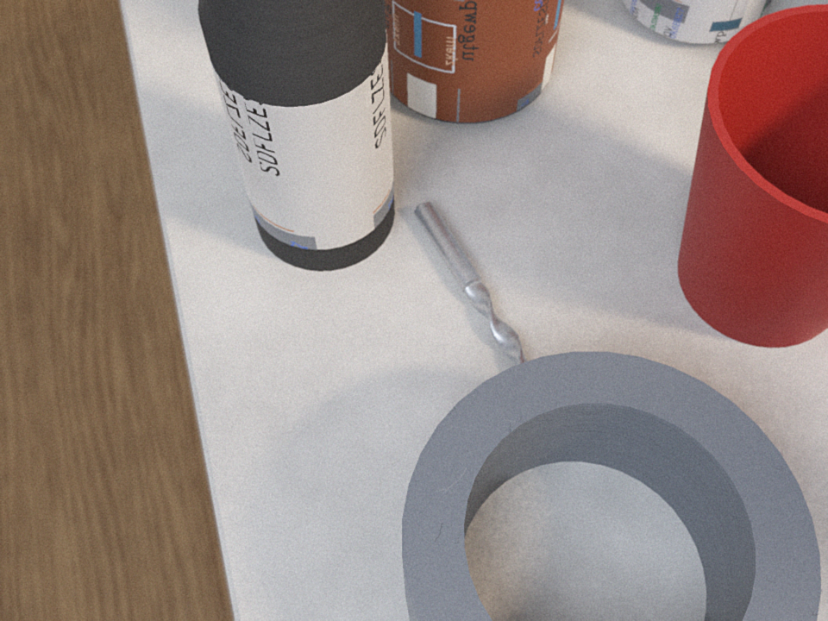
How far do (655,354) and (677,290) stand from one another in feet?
0.09

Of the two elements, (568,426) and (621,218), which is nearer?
(568,426)

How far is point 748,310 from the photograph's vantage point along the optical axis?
0.30 meters

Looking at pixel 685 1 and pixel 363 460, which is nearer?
pixel 363 460

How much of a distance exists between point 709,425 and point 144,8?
301mm

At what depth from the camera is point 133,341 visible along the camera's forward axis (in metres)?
1.27

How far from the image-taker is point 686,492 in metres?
0.28

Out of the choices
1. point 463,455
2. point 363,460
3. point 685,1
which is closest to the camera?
point 463,455

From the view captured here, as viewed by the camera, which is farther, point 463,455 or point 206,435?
point 206,435

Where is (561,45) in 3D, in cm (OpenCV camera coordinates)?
(6.3, -11.3, 39.3)

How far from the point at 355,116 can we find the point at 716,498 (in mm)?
153

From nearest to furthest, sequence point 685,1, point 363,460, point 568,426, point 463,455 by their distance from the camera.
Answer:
1. point 463,455
2. point 568,426
3. point 363,460
4. point 685,1

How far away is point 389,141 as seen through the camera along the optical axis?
30.7cm

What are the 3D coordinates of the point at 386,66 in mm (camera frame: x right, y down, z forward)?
(-8, -74, 280)

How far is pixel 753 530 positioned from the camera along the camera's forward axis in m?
0.24

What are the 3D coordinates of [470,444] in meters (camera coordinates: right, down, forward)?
(0.016, 0.037, 0.254)

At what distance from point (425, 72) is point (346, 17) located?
0.342 ft

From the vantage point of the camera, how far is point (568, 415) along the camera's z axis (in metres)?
0.27

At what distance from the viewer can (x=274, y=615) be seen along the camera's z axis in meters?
0.28

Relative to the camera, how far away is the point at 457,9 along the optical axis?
0.32 meters

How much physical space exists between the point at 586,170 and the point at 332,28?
0.482ft

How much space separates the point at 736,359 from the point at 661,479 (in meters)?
0.06

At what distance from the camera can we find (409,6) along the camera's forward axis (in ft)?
1.06
